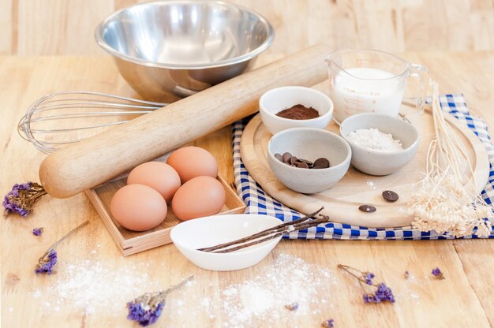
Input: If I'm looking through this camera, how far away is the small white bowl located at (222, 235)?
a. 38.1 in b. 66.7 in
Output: a.
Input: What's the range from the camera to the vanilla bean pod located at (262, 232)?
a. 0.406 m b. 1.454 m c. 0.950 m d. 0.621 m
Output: c.
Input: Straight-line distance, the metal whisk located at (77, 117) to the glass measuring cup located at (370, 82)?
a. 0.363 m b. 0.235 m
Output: a.
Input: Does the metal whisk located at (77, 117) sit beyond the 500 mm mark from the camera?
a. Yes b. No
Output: a.
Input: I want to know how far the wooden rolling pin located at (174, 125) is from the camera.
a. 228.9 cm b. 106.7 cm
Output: b.
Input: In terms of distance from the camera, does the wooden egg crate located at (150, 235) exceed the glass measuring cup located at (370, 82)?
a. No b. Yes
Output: a.
